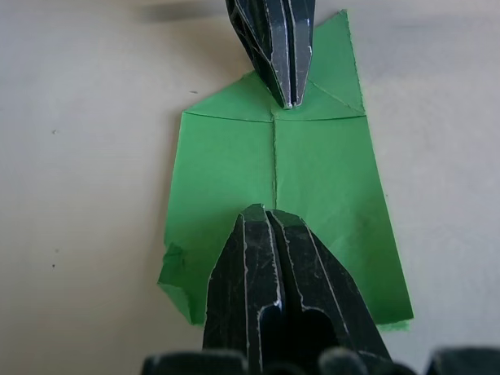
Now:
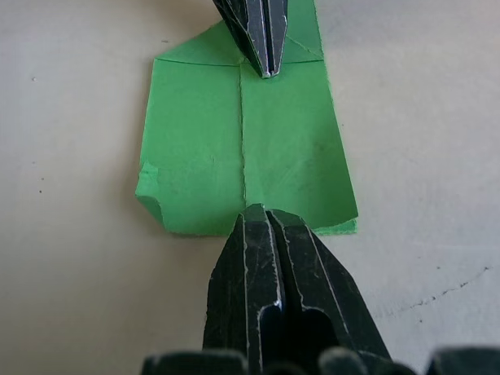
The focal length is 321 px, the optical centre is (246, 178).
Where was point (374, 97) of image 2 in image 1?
[420, 163]
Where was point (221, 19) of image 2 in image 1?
[253, 69]
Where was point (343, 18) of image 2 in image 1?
[384, 70]
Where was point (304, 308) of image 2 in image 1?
on the gripper
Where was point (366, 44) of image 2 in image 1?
[411, 100]
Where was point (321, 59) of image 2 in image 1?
[362, 115]
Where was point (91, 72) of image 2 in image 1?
[117, 126]
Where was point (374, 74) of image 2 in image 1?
[420, 136]
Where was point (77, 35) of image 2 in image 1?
[104, 84]
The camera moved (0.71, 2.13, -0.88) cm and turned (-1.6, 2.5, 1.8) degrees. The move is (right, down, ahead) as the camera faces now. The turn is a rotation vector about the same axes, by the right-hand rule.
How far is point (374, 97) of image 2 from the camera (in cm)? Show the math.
In image 1: (420, 163)
Lens distortion: small
Corrected for the turn = (420, 163) rotated by (1.6, -2.5, -1.8) degrees = (402, 149)
Shift in y = 149 - 97 = 52 px
Pixels from centre = 149 - 178 = -29 px
Depth = (focal length · move down - pixels from centre · move ahead) / shift = (321 · 2.13 - (-29) · (-0.88)) / 52 = (683.73 - 25.52) / 52 = 658.21 / 52 = 12.7 cm
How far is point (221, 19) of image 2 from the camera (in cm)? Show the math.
In image 1: (253, 69)
Lens distortion: small
Corrected for the turn = (253, 69) rotated by (1.6, -2.5, -1.8) degrees = (235, 59)
Shift in y = 59 - 19 = 40 px
Pixels from centre = 59 - 178 = -119 px
Depth = (focal length · move down - pixels from centre · move ahead) / shift = (321 · 2.13 - (-119) · (-0.88)) / 40 = (683.73 - 104.72) / 40 = 579.01 / 40 = 14.5 cm
